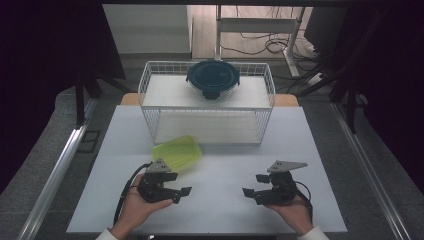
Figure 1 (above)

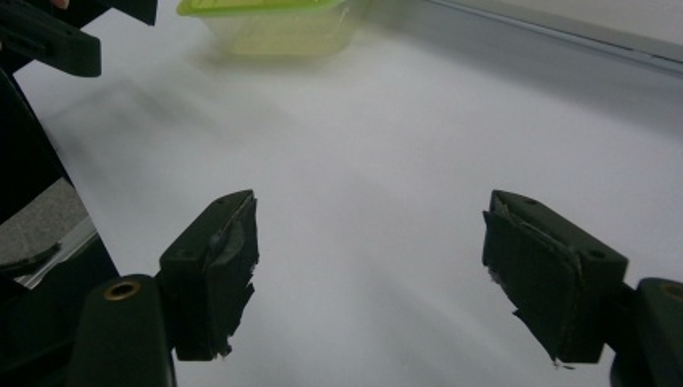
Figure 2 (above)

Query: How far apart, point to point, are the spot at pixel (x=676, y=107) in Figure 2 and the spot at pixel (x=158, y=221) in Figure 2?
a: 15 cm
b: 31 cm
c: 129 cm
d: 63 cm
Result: b: 31 cm
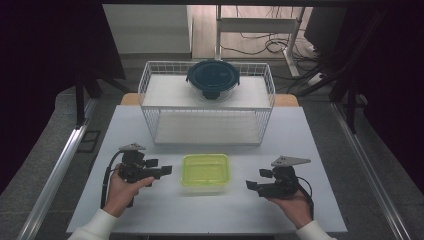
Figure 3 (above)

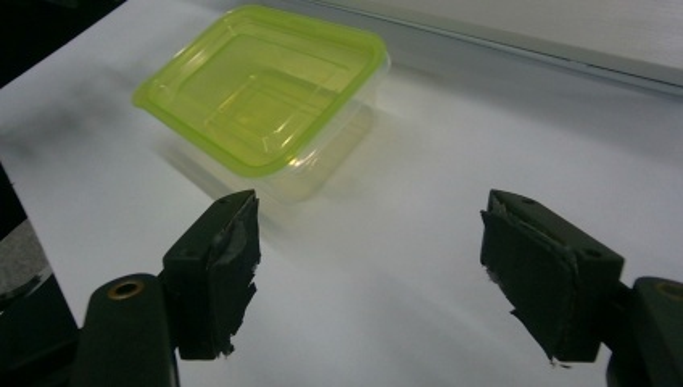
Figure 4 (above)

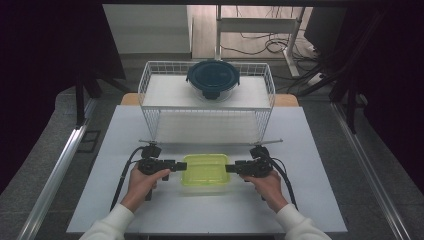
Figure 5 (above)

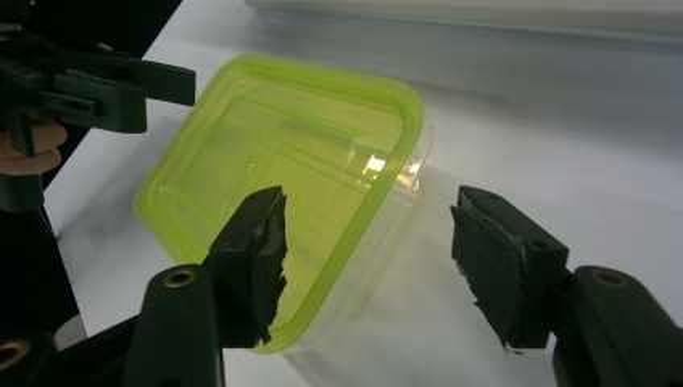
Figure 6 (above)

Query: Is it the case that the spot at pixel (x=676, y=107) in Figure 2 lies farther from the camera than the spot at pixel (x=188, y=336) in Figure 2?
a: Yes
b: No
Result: a: Yes
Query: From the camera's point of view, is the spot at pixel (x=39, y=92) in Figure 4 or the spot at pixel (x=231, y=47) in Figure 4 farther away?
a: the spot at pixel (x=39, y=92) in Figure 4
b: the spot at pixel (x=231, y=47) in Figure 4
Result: a: the spot at pixel (x=39, y=92) in Figure 4
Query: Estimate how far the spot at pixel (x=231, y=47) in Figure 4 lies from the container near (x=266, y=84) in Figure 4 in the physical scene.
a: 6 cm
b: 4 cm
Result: b: 4 cm
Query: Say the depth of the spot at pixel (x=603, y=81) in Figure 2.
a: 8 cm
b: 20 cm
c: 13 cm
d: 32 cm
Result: b: 20 cm
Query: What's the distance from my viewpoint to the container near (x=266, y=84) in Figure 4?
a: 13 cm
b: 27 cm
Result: b: 27 cm
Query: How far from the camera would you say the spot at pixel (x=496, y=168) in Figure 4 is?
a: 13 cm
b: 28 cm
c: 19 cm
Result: c: 19 cm
